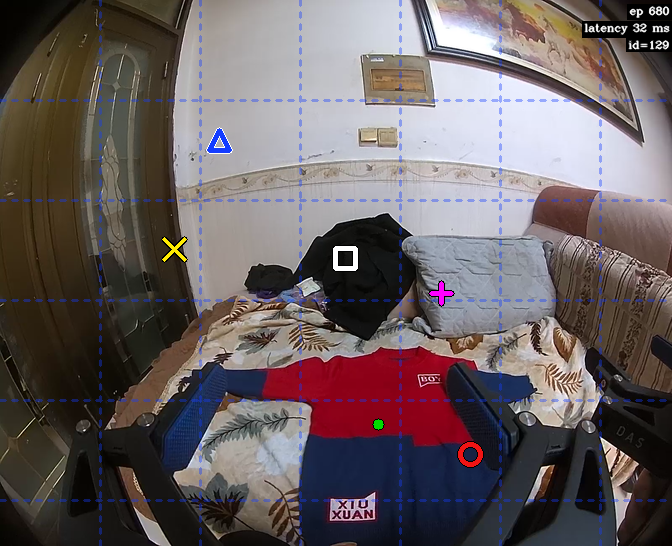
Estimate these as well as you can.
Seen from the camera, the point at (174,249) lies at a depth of 115.8 cm.
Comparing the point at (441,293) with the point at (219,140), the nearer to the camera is the point at (441,293).
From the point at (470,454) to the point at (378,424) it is 19.4 cm.
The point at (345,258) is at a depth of 94.9 cm.
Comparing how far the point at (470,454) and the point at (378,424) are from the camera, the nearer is the point at (470,454).
